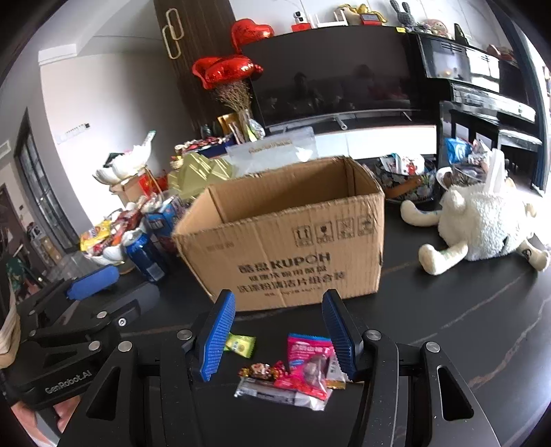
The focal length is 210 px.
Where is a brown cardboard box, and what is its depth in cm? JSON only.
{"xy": [282, 236], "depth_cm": 20.5}
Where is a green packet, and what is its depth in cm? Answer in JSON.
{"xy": [241, 345], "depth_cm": 24.6}
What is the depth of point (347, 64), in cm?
104.9
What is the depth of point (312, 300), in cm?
26.8
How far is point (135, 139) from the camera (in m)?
2.026
